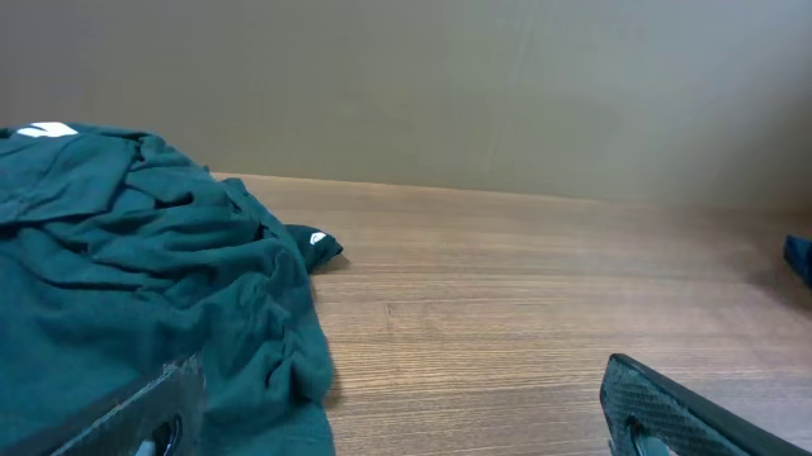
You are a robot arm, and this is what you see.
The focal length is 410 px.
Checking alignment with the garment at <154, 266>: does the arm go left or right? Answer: left
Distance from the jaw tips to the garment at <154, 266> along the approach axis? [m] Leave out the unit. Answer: 0.168
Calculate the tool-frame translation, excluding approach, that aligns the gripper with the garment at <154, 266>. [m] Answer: left: 0.172, down: 0.074
